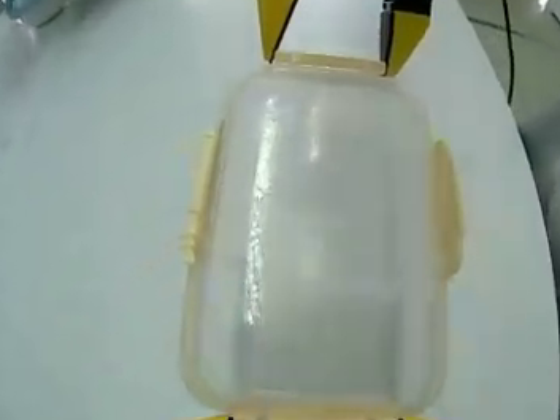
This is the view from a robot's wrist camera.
Query: farther from camera: the surface at x=532, y=137 or the surface at x=475, y=373?
Result: the surface at x=532, y=137
Query: farther from camera: the surface at x=511, y=414 or the white table @ x=54, y=189?
Result: the white table @ x=54, y=189
Query: farther from camera: the surface at x=340, y=34 or the surface at x=64, y=339?
Result: the surface at x=340, y=34
Query: farther from camera: the surface at x=210, y=404 or the surface at x=173, y=10?
Result: the surface at x=173, y=10
Query: What's the spatial distance between the white table @ x=54, y=189 and the surface at x=173, y=10? Roughly is fine. Write numbers in words.
Result: two hundred ninety-nine millimetres
Query: How far is the surface at x=511, y=414 from the surface at x=210, y=404? Roughly is fine. Write numbers in words.
Result: two hundred thirty millimetres
